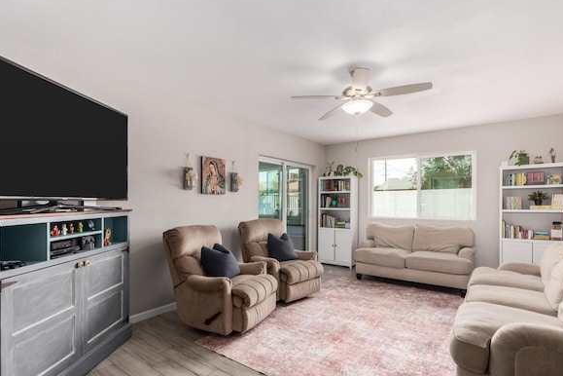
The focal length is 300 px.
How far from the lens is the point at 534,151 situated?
4525mm

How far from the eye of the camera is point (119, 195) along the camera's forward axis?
280 centimetres

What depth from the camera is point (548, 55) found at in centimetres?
254

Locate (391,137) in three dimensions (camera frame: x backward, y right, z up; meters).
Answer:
(-5.81, 2.11, 0.96)

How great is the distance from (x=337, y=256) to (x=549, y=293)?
12.1 feet

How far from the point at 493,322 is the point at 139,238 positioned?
3182 millimetres

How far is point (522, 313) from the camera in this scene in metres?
2.18

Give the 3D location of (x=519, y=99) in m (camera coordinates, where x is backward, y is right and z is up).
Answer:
(-3.69, 2.89, 1.07)

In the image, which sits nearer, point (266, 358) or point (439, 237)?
point (266, 358)

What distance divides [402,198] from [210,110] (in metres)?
3.89

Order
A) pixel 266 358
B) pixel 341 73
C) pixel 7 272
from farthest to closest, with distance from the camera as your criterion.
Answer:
pixel 341 73 → pixel 266 358 → pixel 7 272

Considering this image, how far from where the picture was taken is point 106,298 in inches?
98.2

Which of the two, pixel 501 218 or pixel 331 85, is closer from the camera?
pixel 331 85

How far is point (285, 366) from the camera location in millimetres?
2315

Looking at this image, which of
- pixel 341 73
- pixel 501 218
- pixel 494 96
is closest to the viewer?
pixel 341 73

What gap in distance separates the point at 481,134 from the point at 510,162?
60 cm

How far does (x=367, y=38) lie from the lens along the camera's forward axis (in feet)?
7.44

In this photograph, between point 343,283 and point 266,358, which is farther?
point 343,283

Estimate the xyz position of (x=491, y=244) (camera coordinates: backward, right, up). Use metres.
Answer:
(-4.83, 3.37, -0.91)

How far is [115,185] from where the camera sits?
2.75m

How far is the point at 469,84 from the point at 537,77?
59cm

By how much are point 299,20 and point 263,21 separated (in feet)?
0.80

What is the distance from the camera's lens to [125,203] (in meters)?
3.10
